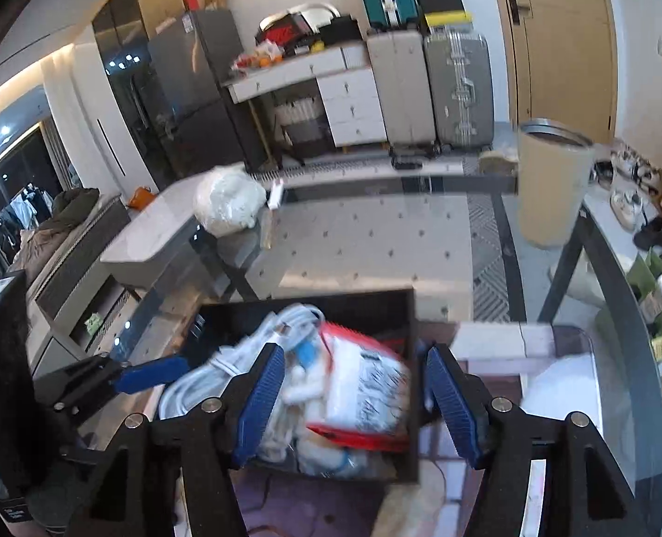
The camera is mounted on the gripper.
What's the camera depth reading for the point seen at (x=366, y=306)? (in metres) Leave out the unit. 0.19
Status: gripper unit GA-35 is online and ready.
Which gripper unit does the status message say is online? The status message says gripper unit GA-35 is online.
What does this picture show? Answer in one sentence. A gripper with blue-padded jaws is in front of a dark open container holding a white cable and plastic packets, with a glass table, suitcases and a white desk in the room beyond.
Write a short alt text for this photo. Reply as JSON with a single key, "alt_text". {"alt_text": "Black gripper jaws with blue pads in front of an open container of cables and packets, in a room with a glass table"}
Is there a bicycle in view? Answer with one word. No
